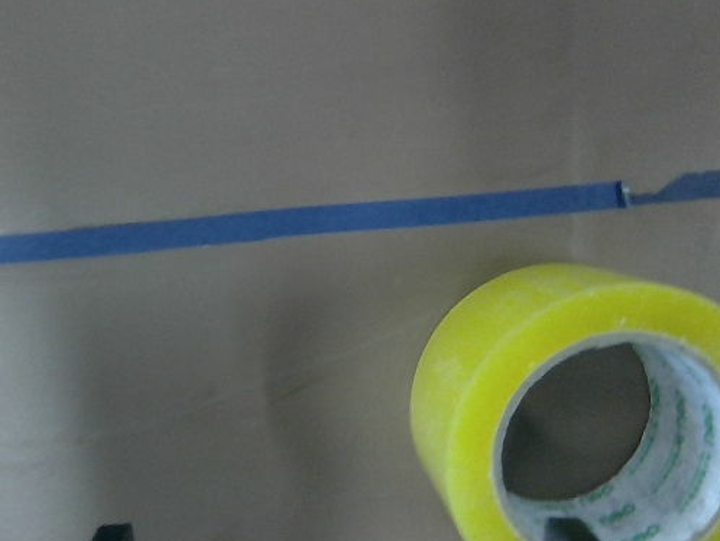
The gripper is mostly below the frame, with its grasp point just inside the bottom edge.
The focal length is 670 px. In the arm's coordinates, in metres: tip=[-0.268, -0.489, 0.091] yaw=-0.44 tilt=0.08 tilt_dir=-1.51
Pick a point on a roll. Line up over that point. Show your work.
Roll: pixel (459, 411)
Spot straight below the gripper: (305, 408)
Gap right in the image ≈ 0.043 m
Gap up in the image ≈ 0.014 m
Image right, in the arm's axes = (cos(yaw), sin(yaw)) = (cos(-0.44), sin(-0.44)) = (0.905, -0.426)
Image up, in the arm's axes = (-sin(yaw), cos(yaw)) = (0.426, 0.905)
Move = gap right × image right + gap up × image up = 0.043 × (0.905, -0.426) + 0.014 × (0.426, 0.905) = (0.045, -0.006) m
Target = tip + move = (-0.268, -0.489) + (0.045, -0.006) = (-0.223, -0.495) m
Length of the move = √(0.045² + (-0.006)²) = 0.045 m
Lined up already (within 0.02 m)? 0.045 ≥ 0.02, so no
